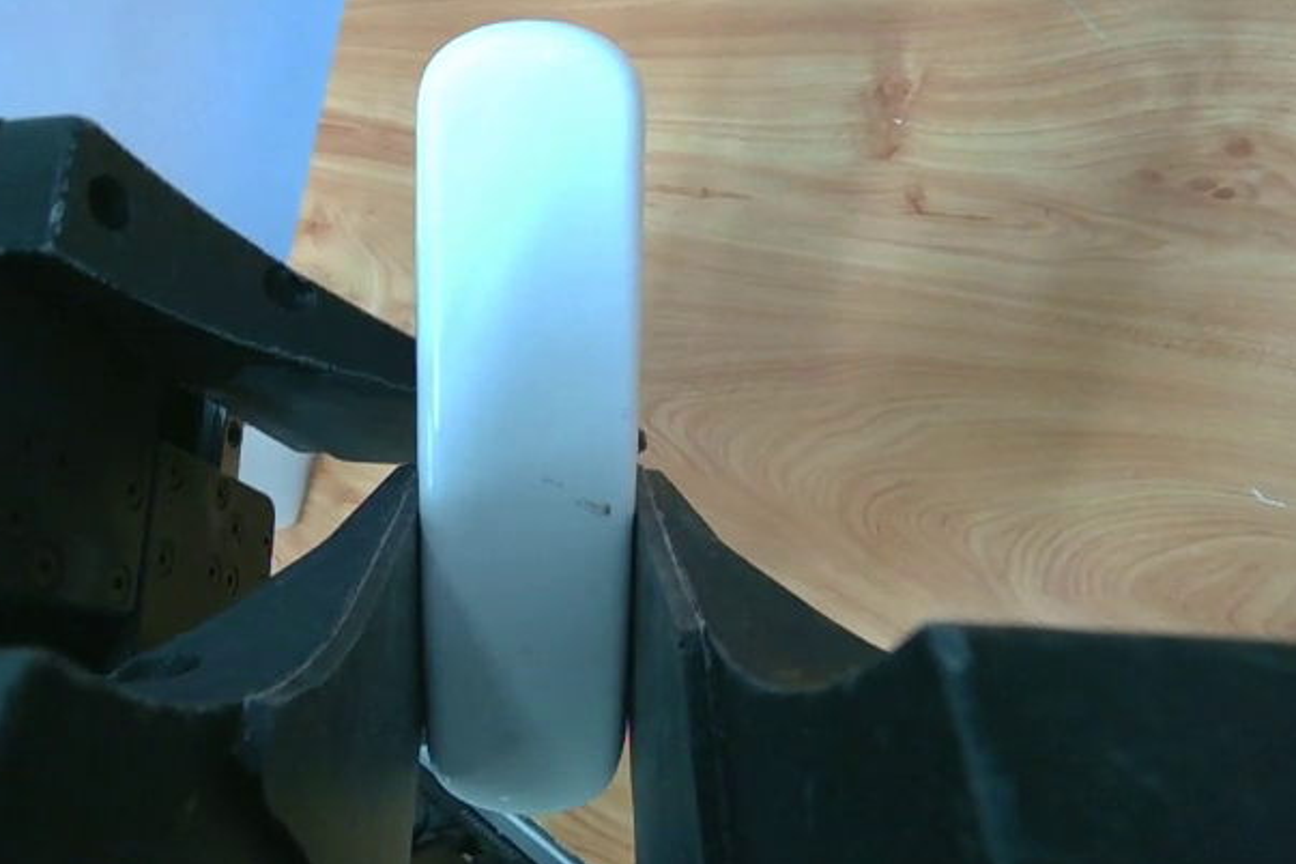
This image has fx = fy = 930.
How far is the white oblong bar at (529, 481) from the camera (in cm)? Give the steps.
Actual span ≈ 9.9 cm
Edge pixels: (529, 22), (529, 811)
Span in the image = 811 - 22 = 789 px
Depth = focal length · actual span / span in the image = 930 · 9.9 / 789 = 11.7 cm
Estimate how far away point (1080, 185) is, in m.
0.25
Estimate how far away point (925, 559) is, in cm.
26.8
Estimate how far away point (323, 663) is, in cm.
7.8
